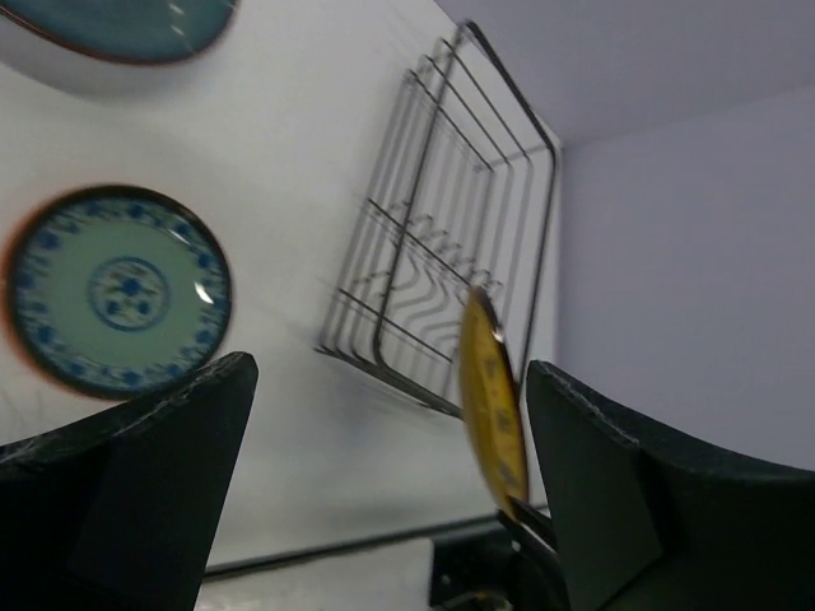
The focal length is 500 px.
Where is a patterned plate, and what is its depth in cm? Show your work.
Position in the image: (120, 283)
Opposite edges: (14, 332), (218, 245)
Apparent size = sqrt((218 - 14)^2 + (332 - 245)^2) = 222 px
True size ≈ 14.7 cm
Depth = focal length * true size / apparent size = 500 * 14.7 / 222 = 33.1 cm
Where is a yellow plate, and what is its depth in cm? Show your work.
Position in the image: (490, 410)
Opposite edges: (473, 288), (505, 513)
Apparent size = sqrt((505 - 473)^2 + (513 - 288)^2) = 227 px
True size ≈ 13.8 cm
Depth = focal length * true size / apparent size = 500 * 13.8 / 227 = 30.4 cm
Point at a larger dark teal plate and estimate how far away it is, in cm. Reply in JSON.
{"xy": [111, 31], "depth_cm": 32.1}
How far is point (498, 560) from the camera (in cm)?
63.8
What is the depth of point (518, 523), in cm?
28.6
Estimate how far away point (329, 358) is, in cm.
50.1
